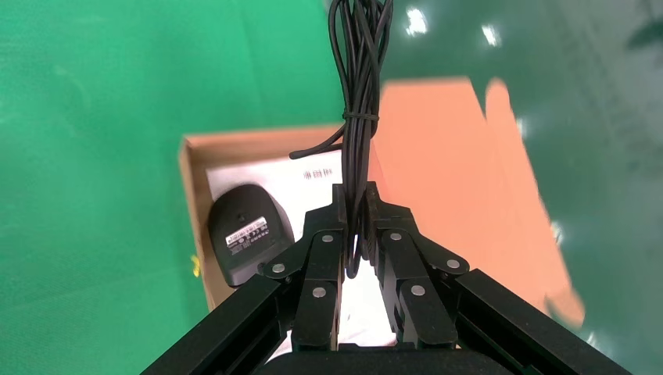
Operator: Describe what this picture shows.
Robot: A black gripper holds a bundle of black cable above an open cardboard box with a black rounded device inside, on a green surface.
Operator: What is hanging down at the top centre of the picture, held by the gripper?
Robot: A bundled black cable
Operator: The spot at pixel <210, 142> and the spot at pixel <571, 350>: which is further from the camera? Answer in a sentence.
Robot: Between the spot at pixel <571, 350> and the spot at pixel <210, 142>, the one that lies farther from the camera is the spot at pixel <210, 142>.
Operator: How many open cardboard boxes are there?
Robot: One
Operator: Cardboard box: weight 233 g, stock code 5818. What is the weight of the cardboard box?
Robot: 233 g
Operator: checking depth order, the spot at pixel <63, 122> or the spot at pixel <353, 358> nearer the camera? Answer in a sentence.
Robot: Of the spot at pixel <63, 122> and the spot at pixel <353, 358>, nearest the camera position is the spot at pixel <353, 358>.
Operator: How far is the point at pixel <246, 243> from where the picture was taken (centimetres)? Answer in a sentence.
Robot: Relative to the camera, the point at pixel <246, 243> sits at a depth of 27.9 centimeters.
